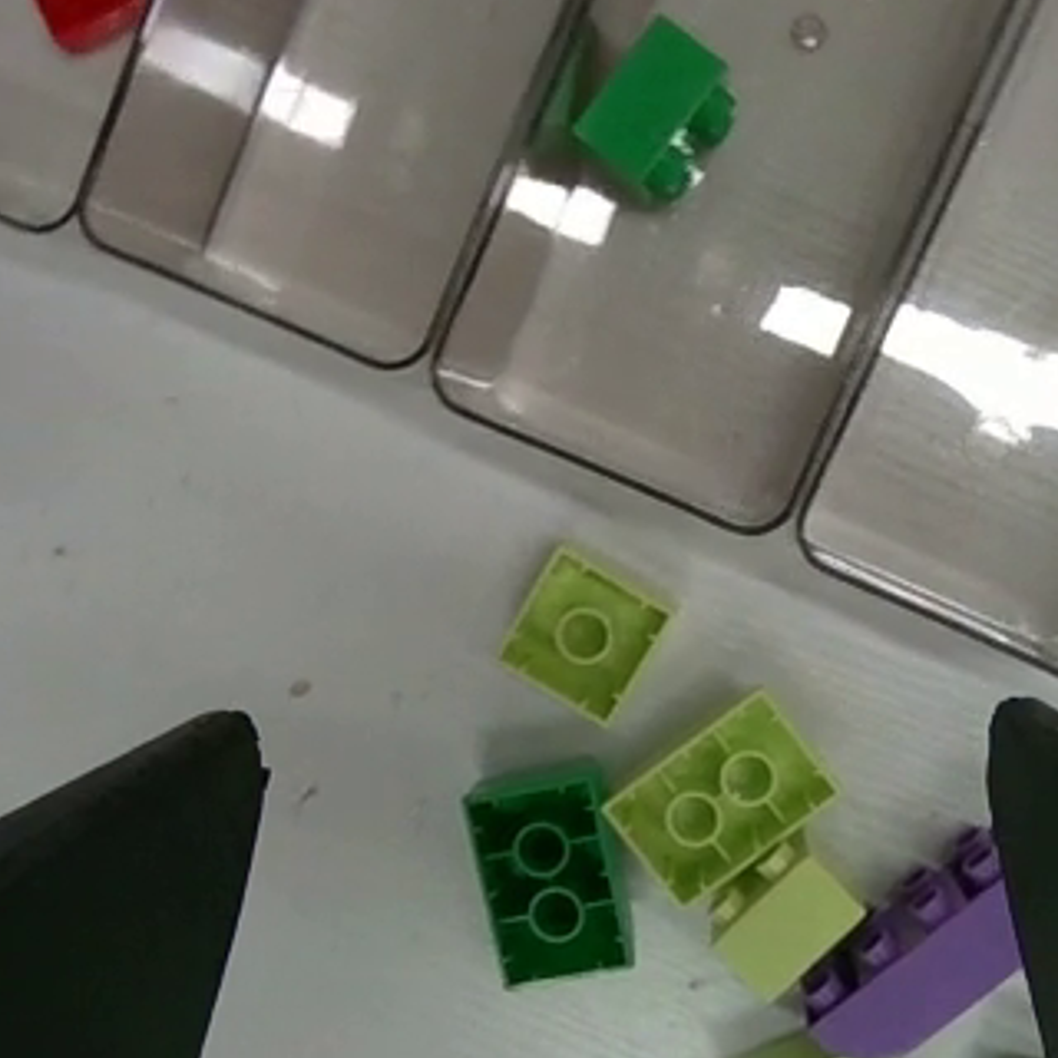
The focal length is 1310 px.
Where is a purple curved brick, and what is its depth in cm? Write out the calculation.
Pixel: (937, 950)
Opposite edges: (880, 909), (961, 1014)
Span in the image = √((961 - 880)² + (1014 - 909)²) = 133 px
Actual span ≈ 3.0 cm
Distance from the camera = focal length · actual span / span in the image = 1310 · 3.0 / 133 = 29.5 cm
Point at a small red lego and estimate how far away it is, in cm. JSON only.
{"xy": [90, 1], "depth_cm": 30.6}
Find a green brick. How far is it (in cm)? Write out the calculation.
Pixel: (745, 785)
Opposite edges: (642, 858), (802, 741)
Span in the image = √((802 - 642)² + (858 - 741)²) = 198 px
Actual span ≈ 4.7 cm
Distance from the camera = focal length · actual span / span in the image = 1310 · 4.7 / 198 = 31.1 cm
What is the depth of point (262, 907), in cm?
33.3
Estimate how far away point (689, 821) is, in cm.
30.8
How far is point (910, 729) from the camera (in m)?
0.32
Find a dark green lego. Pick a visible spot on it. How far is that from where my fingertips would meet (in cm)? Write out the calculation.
Where the fingertips would meet: pixel (621, 734), depth ≈ 14.9 cm
Dark green lego: pixel (540, 838), depth ≈ 31.1 cm
Forward = object depth - fingertip depth = 31.1 - 14.9 = 16.2 cm
Right of the fingertips ≈ -2.5 cm
Down from the fingertips ≈ 4.6 cm
Total distance = √(forward² + right² + down²) = √(16.2² + (-2.5)² + 4.6²) = 17.0 cm
